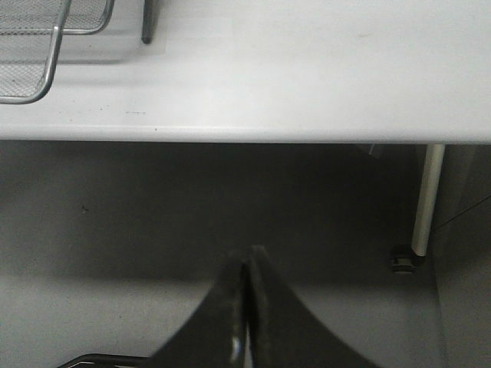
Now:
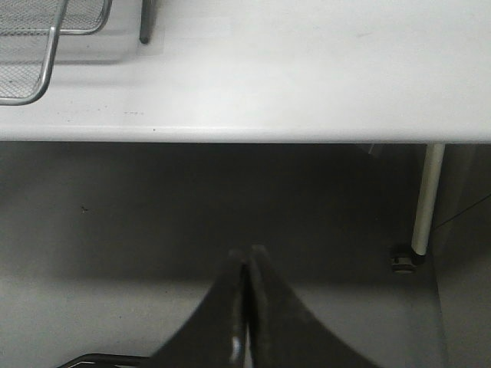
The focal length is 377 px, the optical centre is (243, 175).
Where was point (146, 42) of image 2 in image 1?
[147, 42]
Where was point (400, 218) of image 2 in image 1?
[400, 219]
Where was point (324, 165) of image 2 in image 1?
[325, 166]
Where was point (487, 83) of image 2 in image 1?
[487, 83]
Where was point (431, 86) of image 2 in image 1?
[432, 86]
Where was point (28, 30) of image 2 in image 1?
[31, 29]
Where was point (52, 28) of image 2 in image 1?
[55, 28]
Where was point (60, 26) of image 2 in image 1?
[63, 26]
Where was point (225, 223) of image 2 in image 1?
[225, 223]
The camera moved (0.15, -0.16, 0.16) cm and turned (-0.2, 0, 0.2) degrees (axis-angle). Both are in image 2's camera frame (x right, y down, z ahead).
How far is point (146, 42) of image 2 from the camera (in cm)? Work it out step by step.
Same point in image 1: (147, 42)
Lens distortion: small
With the camera's turn undone = (147, 42) rotated by (0.2, 0, -0.2) degrees = (146, 41)
Parallax in y = 41 - 42 = -1 px, too small to triangulate
Estimated depth ≈ 43.4 cm
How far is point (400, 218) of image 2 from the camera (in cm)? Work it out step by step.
Same point in image 1: (400, 219)
Lens distortion: small
With the camera's turn undone = (400, 219) rotated by (0.2, 0, -0.2) degrees = (400, 217)
Parallax in y = 217 - 218 = -1 px, too small to triangulate
Estimated depth ≈ 108.2 cm
